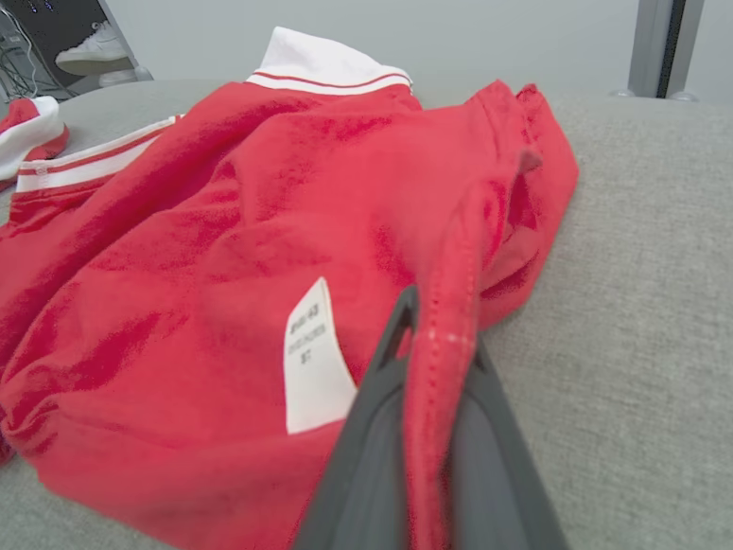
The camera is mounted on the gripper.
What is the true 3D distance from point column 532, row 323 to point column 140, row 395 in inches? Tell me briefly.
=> About 5.4 in.
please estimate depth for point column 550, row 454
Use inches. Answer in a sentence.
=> The camera is 4.9 in from point column 550, row 454.
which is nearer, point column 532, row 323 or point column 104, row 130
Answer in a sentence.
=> Point column 532, row 323 is in front.
